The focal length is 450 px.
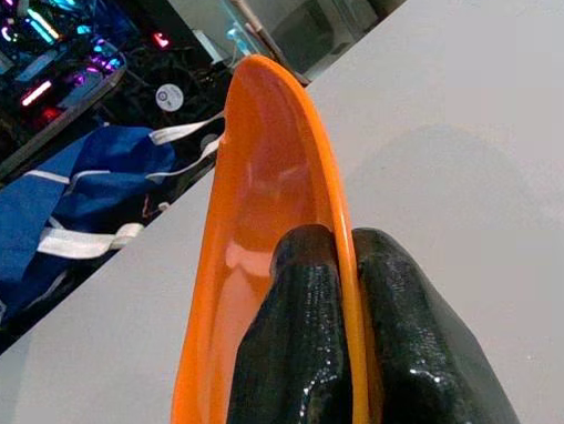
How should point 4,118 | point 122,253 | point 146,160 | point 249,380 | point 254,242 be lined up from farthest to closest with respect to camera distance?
point 4,118, point 146,160, point 122,253, point 254,242, point 249,380

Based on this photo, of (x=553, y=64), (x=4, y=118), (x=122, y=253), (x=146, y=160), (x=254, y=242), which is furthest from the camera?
(x=4, y=118)

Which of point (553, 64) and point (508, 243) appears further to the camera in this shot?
point (553, 64)

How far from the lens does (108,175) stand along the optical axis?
0.658 meters

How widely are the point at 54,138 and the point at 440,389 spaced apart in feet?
2.976

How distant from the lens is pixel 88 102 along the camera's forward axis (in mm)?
811

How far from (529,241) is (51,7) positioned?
3.418 ft

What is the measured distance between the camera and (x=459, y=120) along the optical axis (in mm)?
316

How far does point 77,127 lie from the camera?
827mm

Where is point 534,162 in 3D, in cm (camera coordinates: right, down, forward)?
(14.4, -2.8, 24.6)

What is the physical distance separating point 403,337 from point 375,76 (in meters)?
0.430

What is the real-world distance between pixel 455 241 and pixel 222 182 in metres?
0.130

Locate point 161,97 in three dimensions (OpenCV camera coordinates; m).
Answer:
(-0.212, -0.202, 0.795)

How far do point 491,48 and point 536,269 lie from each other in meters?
0.232

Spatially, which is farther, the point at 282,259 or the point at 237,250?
the point at 237,250

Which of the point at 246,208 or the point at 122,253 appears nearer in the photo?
the point at 246,208

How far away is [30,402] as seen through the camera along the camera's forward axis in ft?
1.340

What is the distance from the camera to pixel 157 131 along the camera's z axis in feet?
2.287

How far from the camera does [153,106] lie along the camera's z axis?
2.642 feet

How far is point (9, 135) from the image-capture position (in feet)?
3.332

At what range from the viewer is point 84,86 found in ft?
3.305

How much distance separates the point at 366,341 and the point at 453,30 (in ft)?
1.417

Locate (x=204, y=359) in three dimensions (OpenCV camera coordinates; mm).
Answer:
(-38, 73, 224)
